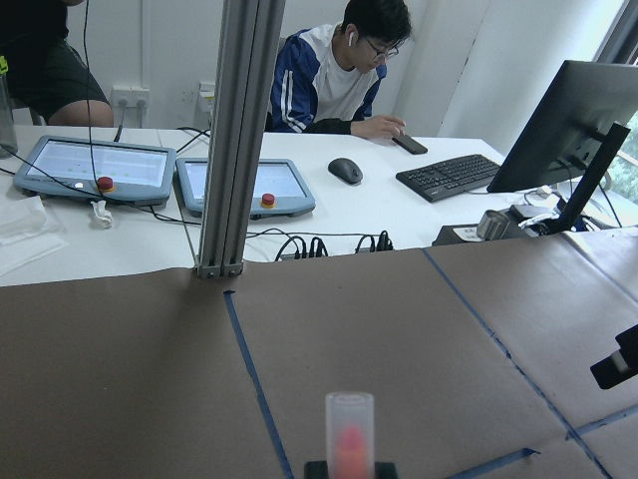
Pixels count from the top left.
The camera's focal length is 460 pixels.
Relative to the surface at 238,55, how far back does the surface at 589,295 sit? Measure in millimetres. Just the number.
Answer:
386
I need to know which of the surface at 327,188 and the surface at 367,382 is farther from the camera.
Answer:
surface at 327,188
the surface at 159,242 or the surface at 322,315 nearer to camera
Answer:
surface at 322,315
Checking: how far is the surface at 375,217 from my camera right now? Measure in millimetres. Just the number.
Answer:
1154
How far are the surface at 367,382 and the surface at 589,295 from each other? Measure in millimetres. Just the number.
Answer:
553
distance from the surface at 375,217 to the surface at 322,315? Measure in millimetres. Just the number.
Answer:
507
